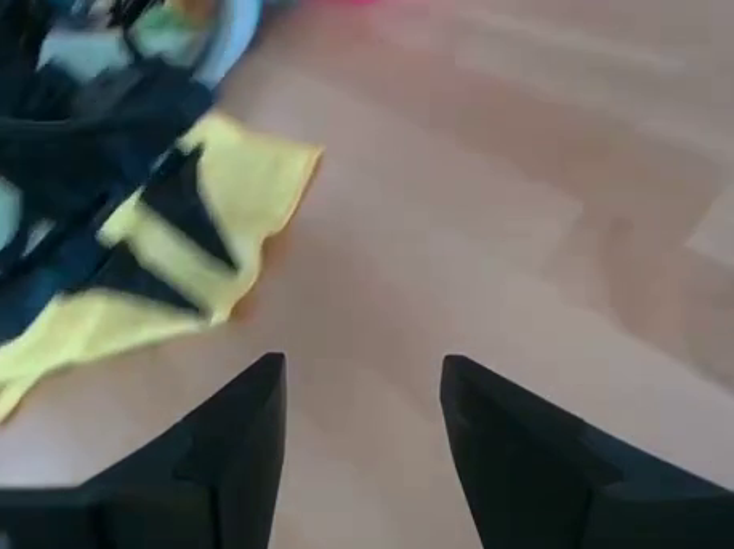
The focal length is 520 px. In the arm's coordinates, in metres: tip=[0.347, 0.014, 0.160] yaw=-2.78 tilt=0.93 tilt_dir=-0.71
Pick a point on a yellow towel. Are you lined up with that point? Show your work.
Yellow towel: at (257, 167)
Where the gripper would land if lowered vertically: (545, 454)
Error right in the image ~ -0.177 m
Error up in the image ~ 0.223 m
Image right, in the arm's axes = (cos(yaw), sin(yaw)) = (cos(-2.78), sin(-2.78)) = (-0.935, -0.354)
Image up, in the arm's axes = (-sin(yaw), cos(yaw)) = (0.354, -0.935)
Move = error right * image right + error up * image up = -0.177 * (-0.935, -0.354) + 0.223 * (0.354, -0.935) = (0.244, -0.146) m
New position = tip + move = (0.347, 0.014) + (0.244, -0.146) = (0.591, -0.132) m
Distance to move = sqrt(0.244**2 + (-0.146)**2) = 0.284 m
Lined up (within 0.02 m)? 0.284 >= 0.02, so no
